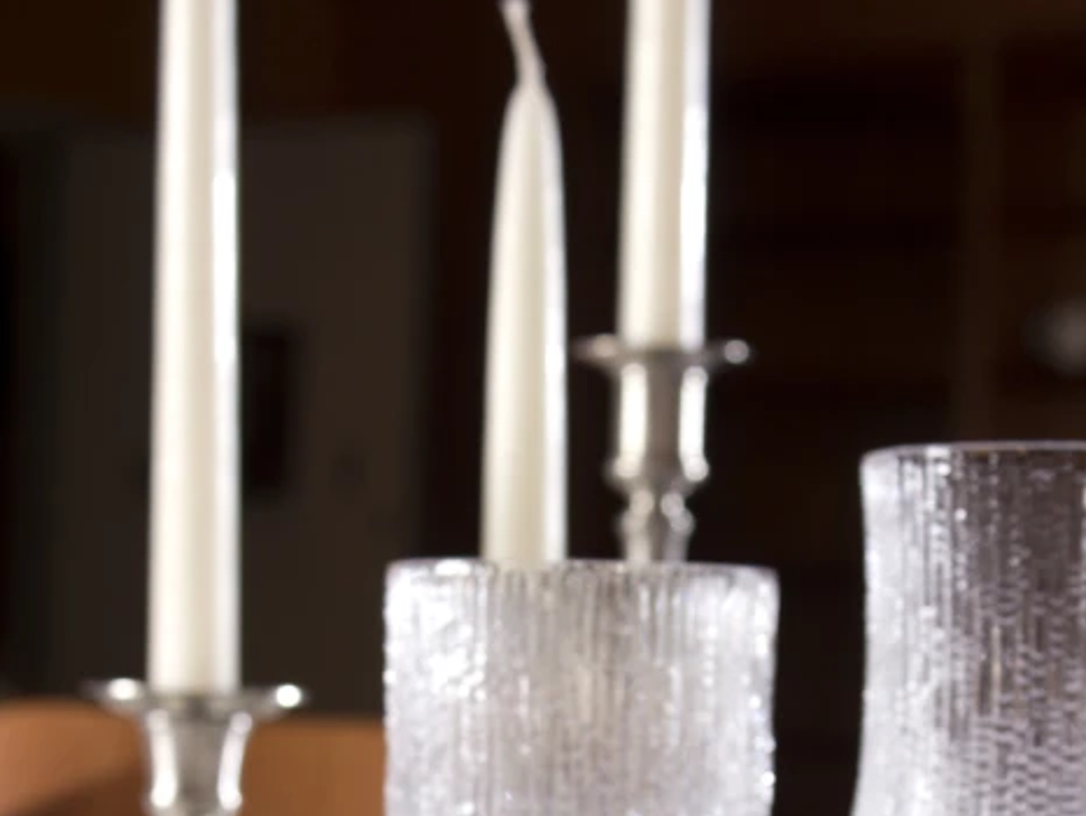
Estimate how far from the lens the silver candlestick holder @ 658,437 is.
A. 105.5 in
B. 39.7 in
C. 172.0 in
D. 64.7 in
B
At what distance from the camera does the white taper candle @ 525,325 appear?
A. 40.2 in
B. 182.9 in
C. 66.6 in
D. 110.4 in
A
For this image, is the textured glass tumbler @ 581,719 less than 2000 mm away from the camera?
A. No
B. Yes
B
